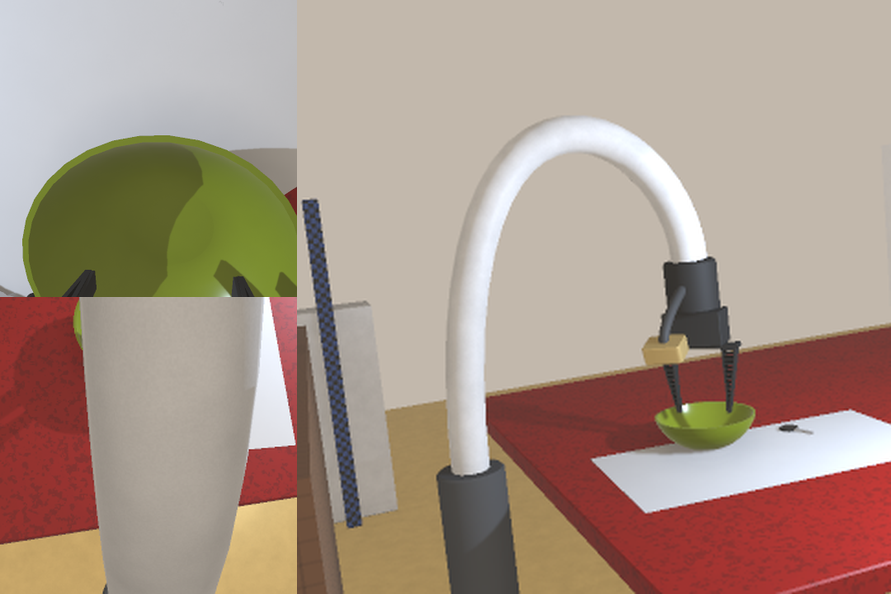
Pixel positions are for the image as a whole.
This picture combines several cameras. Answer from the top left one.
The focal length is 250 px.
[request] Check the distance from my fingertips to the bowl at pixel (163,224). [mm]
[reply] 41 millimetres.
